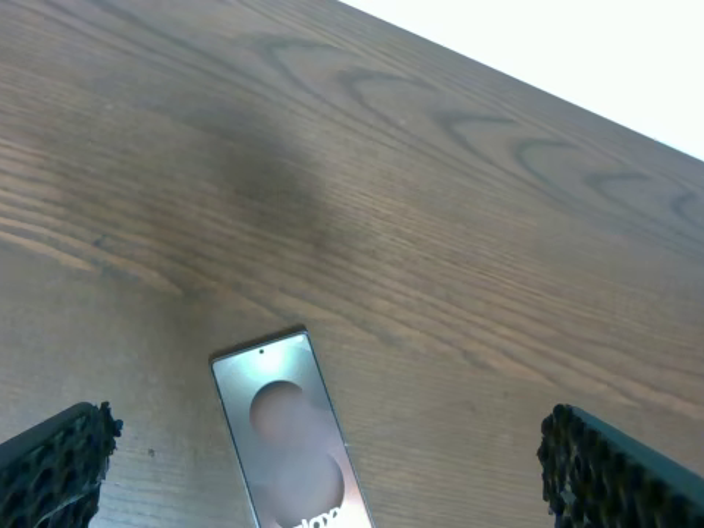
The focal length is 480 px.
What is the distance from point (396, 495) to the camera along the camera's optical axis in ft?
1.185

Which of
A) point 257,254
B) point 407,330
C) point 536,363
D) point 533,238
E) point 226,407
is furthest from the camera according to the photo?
point 533,238

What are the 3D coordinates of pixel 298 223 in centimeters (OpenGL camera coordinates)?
(-4.6, 3.4, -40.2)

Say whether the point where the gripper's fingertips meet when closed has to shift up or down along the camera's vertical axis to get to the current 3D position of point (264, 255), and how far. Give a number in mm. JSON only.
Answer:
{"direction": "up", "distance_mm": 40}

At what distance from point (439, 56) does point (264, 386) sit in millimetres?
404

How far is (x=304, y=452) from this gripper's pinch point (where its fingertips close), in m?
0.267

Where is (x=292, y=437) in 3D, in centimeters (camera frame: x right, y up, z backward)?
(-4.3, -12.4, -33.7)

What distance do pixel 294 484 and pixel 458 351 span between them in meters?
0.178

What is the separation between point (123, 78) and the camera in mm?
384

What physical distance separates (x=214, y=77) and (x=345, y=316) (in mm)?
240

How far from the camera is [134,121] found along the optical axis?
37.6 centimetres

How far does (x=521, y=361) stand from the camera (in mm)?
443

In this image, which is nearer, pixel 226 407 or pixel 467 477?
pixel 226 407

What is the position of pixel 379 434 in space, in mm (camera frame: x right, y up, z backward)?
(21, -133, -371)

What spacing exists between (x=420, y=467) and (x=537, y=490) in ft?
0.371

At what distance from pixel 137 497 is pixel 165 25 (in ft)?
1.254

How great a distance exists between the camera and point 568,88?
0.577 metres

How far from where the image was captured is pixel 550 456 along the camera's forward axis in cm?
10.1

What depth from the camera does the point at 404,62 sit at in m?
0.510

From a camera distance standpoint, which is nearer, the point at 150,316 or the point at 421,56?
the point at 150,316

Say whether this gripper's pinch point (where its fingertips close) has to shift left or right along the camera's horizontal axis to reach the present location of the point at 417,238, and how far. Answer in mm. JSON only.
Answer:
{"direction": "right", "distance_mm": 65}

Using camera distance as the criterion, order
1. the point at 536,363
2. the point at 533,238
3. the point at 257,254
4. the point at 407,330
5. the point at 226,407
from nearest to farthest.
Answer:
the point at 226,407 → the point at 257,254 → the point at 407,330 → the point at 536,363 → the point at 533,238

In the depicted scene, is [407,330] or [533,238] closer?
[407,330]

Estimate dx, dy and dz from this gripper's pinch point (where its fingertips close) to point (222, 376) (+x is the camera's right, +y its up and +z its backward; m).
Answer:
(-0.086, -0.045, -0.237)

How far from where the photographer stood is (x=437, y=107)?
50.6cm

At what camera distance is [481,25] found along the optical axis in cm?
51.2

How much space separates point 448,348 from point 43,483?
1.210 feet
